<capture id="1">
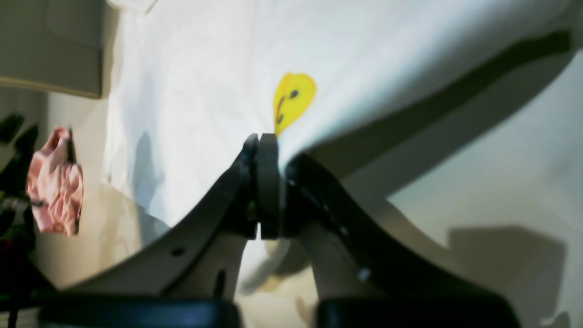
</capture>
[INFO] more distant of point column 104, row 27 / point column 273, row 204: point column 104, row 27
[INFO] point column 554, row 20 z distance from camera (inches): 4
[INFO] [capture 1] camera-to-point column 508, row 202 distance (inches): 4
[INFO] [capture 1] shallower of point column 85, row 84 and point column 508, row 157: point column 508, row 157
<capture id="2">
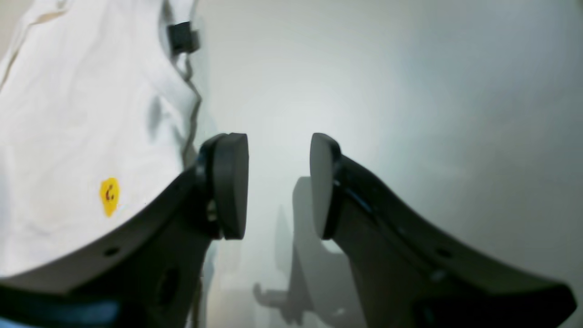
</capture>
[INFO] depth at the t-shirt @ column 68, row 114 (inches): 10
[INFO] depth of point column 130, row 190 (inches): 9
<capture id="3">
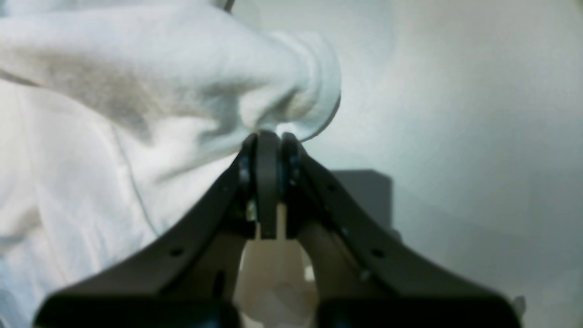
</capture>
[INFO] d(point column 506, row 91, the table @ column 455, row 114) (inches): 1
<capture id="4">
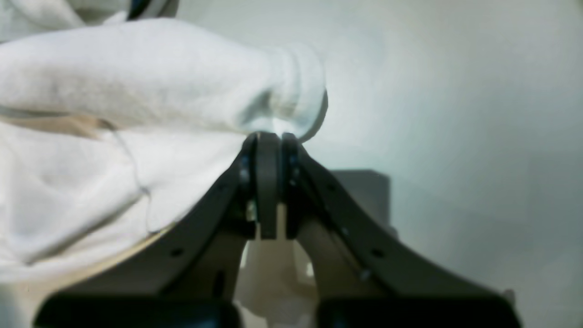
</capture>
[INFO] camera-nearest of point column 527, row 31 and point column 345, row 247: point column 345, row 247
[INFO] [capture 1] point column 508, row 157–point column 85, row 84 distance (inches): 25
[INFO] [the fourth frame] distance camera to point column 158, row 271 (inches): 2
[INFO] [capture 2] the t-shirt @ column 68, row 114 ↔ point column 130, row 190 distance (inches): 5
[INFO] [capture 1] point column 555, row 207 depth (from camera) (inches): 3
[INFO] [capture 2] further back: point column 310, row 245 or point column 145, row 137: point column 145, row 137
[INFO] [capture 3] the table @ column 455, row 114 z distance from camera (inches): 5
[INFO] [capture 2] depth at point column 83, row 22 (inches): 11
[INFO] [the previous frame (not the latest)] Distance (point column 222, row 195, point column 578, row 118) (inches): 6
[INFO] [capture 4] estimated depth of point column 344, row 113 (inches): 5
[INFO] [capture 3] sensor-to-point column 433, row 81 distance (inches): 5
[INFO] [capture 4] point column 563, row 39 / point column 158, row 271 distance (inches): 7
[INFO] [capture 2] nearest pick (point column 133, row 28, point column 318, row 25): point column 318, row 25
